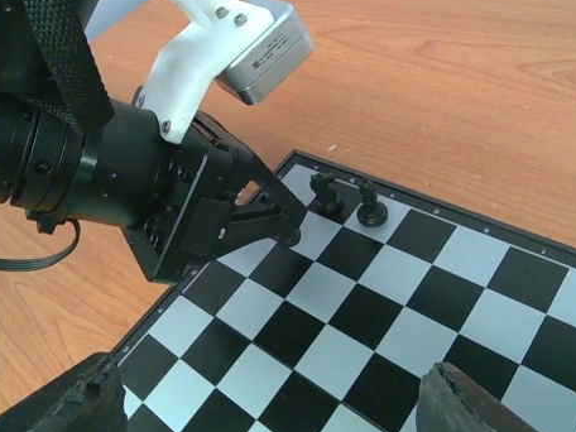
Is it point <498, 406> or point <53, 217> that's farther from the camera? point <53, 217>
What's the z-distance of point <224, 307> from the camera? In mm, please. 308 mm
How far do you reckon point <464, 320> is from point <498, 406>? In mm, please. 202 mm
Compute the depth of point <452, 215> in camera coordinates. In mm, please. 310 mm
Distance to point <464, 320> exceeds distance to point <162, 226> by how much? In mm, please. 54 mm
